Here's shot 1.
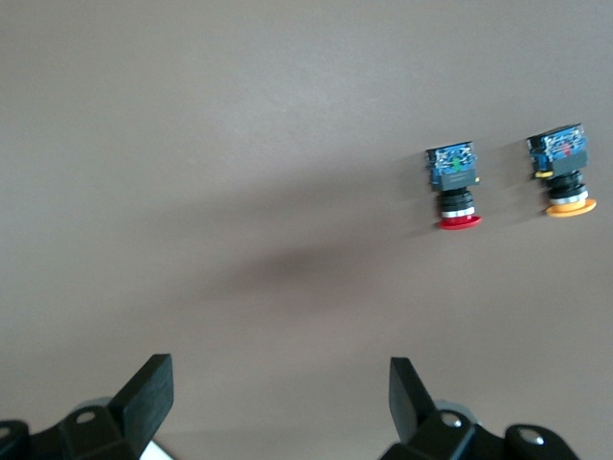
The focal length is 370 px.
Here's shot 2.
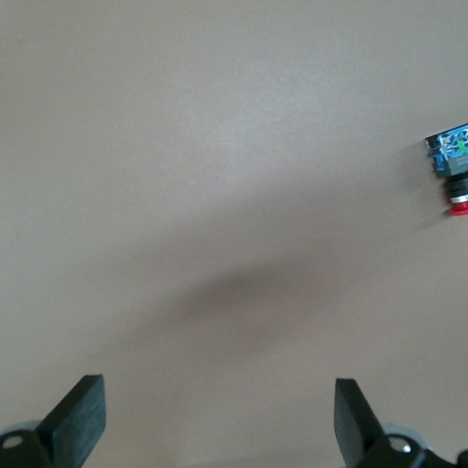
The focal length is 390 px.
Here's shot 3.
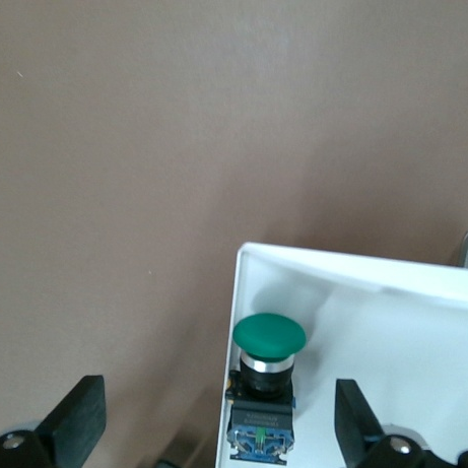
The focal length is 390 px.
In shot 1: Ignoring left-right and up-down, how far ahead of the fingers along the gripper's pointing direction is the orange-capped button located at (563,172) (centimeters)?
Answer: Approximately 17.7 centimeters.
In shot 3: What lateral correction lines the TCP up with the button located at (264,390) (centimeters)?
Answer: Right 1.9 centimeters.
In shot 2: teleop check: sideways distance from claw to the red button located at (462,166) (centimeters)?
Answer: Right 20.0 centimeters.
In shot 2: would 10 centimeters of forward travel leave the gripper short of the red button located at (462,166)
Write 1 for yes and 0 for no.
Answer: 1
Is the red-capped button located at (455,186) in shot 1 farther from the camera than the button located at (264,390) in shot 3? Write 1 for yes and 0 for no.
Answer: 1
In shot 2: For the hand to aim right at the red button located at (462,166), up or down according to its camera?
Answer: Up.
